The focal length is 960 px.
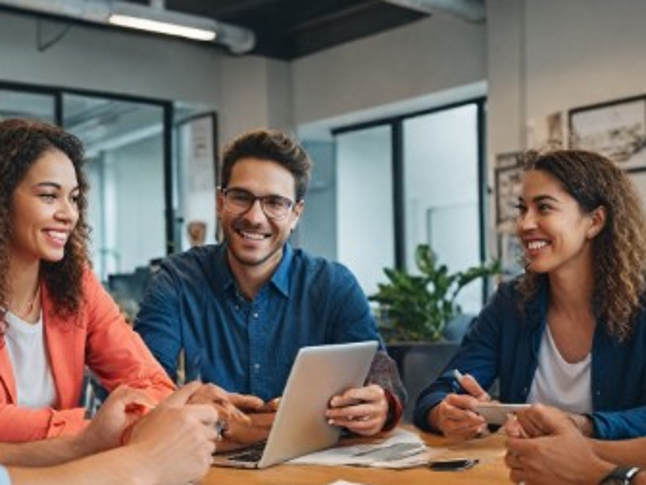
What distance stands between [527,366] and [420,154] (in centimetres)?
647

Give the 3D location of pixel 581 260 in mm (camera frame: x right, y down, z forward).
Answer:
(688, 49, 2572)

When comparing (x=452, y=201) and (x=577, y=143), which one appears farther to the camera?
(x=452, y=201)

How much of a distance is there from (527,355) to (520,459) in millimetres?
1055

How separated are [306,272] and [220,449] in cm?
87

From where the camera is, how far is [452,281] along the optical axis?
570 cm

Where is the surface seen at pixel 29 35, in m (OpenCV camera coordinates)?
(-2.52, -1.78, 8.35)

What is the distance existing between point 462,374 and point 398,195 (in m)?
6.38

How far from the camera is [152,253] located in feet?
31.6

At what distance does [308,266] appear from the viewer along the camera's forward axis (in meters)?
2.83

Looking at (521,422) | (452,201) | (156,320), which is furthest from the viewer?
(452,201)

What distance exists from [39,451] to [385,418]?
851 millimetres

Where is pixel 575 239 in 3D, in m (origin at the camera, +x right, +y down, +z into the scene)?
(0.67, -0.01, 2.54)

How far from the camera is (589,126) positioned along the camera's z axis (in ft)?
21.9

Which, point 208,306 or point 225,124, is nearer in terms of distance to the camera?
point 208,306

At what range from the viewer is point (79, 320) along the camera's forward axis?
2337 millimetres

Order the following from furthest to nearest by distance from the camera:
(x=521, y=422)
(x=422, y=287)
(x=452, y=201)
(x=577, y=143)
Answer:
(x=452, y=201) → (x=577, y=143) → (x=422, y=287) → (x=521, y=422)

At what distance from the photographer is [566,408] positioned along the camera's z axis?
242 centimetres

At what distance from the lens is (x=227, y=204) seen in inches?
110

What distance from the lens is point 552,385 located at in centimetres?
247

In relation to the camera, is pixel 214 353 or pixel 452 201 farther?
pixel 452 201

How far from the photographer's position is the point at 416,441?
211cm

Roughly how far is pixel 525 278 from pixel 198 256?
37.8 inches
